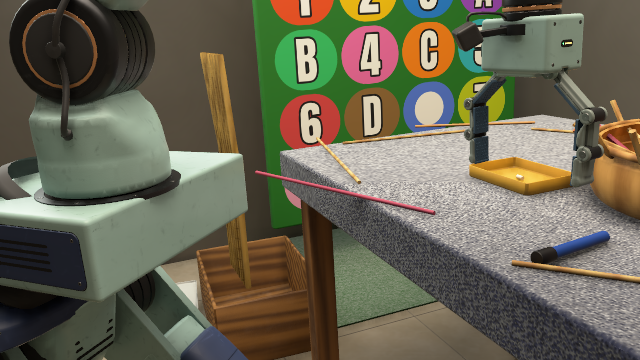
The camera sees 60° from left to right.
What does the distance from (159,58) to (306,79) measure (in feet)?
2.117

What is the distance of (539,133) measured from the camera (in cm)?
150.9

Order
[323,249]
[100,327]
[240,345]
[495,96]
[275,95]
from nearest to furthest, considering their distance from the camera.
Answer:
[100,327] < [323,249] < [240,345] < [275,95] < [495,96]

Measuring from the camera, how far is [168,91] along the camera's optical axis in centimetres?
239.6

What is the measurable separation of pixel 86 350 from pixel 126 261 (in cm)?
21.2

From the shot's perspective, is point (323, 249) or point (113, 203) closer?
point (113, 203)

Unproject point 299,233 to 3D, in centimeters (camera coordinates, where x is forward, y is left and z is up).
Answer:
(278.8, 10.3, -26.9)

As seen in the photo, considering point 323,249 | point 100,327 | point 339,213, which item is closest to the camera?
point 100,327

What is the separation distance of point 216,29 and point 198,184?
192.6 centimetres

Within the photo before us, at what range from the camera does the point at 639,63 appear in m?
2.188

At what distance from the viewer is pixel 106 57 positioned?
0.511 meters

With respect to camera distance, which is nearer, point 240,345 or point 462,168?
point 462,168

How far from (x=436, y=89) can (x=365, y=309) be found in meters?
1.049

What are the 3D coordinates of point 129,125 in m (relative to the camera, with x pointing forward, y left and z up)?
(0.546, 0.188, 0.054)

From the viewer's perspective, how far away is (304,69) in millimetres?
2228

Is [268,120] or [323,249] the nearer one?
[323,249]

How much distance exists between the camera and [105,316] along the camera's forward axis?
0.687m

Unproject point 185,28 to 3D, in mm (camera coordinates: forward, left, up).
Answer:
(2365, 573, 646)

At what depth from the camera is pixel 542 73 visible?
23.47 inches

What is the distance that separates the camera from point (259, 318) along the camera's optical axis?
1716mm

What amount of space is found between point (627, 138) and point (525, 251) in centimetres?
47.7

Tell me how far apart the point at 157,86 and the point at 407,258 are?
177.3cm

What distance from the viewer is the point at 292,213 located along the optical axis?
235.1 centimetres
